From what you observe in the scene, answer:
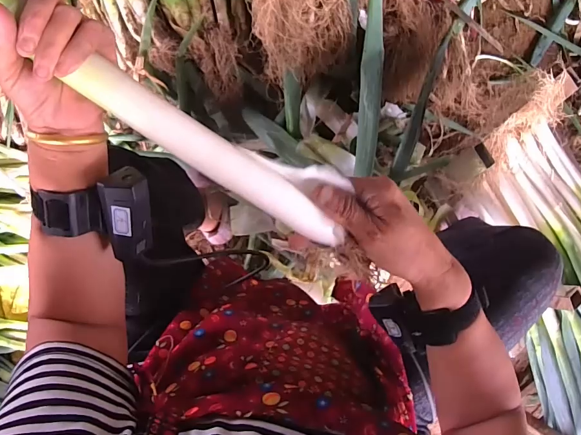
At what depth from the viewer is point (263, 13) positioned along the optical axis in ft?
1.960

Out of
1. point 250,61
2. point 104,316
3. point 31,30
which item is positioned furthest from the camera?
point 250,61

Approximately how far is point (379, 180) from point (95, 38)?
22.4 cm

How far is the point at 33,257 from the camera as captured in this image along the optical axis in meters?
0.271

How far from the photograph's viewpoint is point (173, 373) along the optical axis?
1.229 ft

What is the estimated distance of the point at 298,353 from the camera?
1.304 feet

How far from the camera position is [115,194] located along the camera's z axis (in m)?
0.257

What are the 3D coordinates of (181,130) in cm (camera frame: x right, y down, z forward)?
(-6.9, -5.5, 24.1)

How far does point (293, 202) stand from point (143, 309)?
0.872 ft

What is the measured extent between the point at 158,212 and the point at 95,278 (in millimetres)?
195

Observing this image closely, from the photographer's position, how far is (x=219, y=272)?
0.577 metres

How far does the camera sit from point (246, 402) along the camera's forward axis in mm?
279

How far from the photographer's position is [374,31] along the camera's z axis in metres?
0.602

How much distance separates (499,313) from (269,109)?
0.598 m

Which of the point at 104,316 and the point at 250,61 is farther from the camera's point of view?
the point at 250,61

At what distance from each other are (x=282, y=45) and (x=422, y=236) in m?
0.490

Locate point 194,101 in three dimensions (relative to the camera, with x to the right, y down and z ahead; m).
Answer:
(-0.197, -0.240, 0.778)

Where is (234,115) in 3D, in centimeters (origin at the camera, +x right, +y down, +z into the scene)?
(-11.2, -20.8, 78.0)

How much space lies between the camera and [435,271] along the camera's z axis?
11.73 inches

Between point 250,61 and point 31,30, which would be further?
point 250,61

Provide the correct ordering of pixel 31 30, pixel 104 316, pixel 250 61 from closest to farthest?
pixel 31 30 → pixel 104 316 → pixel 250 61

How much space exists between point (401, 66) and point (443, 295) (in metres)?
0.537

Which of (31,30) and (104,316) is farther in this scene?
(104,316)
